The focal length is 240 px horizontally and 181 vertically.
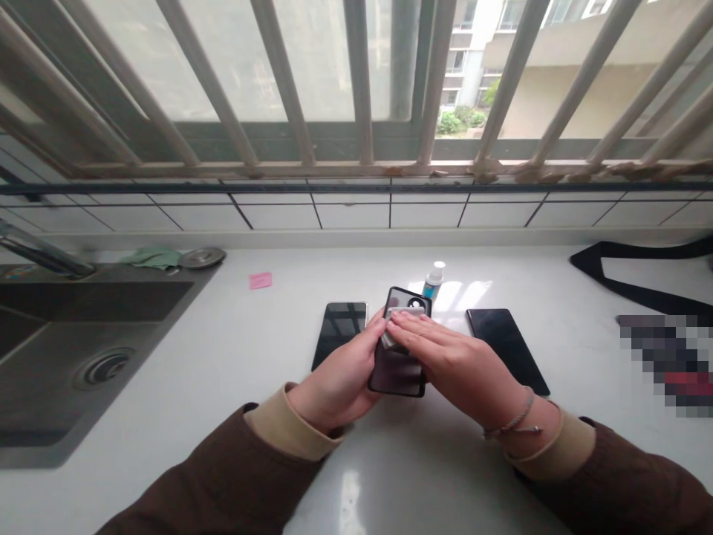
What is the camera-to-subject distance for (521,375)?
295 mm

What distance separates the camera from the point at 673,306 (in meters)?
0.35

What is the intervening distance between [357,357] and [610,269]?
516mm

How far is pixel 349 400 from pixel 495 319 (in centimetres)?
27.5

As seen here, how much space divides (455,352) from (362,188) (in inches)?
15.05

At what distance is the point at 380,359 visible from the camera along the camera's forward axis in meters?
0.27

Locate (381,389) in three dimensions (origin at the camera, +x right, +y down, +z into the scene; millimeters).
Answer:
(28, 176, 255)

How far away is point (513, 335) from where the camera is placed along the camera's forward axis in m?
0.34

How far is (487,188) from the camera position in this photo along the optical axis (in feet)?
1.36

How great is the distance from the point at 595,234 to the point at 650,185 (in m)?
0.14

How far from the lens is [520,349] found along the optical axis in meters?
0.32

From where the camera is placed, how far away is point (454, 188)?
1.374ft

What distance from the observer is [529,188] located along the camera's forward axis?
0.41 meters

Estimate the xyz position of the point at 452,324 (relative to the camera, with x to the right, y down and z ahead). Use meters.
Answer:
(0.162, 0.128, 0.384)

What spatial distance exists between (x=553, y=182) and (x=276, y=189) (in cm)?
49.9

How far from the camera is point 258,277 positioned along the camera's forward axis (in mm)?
498

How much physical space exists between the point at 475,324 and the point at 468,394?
0.593ft

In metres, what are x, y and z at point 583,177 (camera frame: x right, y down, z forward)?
(0.400, -0.212, 0.377)
